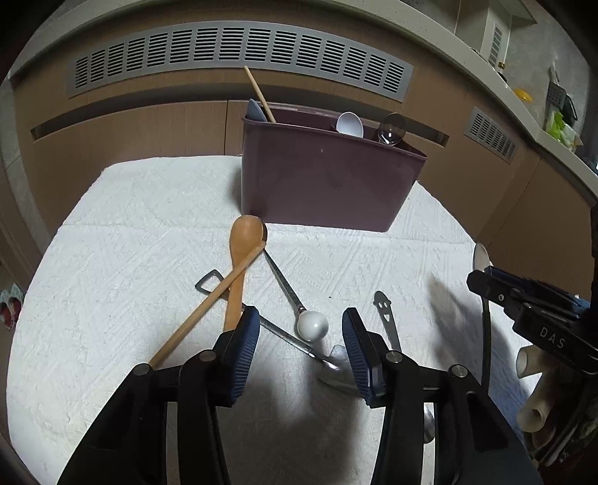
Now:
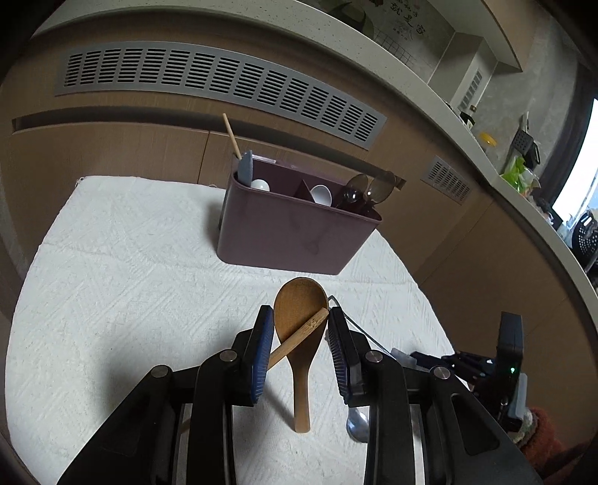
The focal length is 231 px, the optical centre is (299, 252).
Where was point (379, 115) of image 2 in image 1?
[404, 64]
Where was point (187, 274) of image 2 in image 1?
[205, 234]
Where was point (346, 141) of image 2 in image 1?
[375, 94]
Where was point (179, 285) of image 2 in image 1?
[194, 247]
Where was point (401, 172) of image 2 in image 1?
[442, 127]
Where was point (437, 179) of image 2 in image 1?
[481, 134]
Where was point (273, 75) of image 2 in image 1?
[282, 35]
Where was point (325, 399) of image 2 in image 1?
hidden
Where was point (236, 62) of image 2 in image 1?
[241, 30]
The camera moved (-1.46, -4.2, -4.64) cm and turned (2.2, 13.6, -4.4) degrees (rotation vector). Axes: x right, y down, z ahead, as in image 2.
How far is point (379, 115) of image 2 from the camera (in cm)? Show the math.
Same point in image 1: (404, 64)
Lens distortion: too large to triangulate
Depth by eye ≈ 35.9 cm
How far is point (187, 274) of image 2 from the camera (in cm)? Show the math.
Same point in image 1: (205, 234)
Lens distortion: too large to triangulate
Depth by eye ≈ 23.0 cm
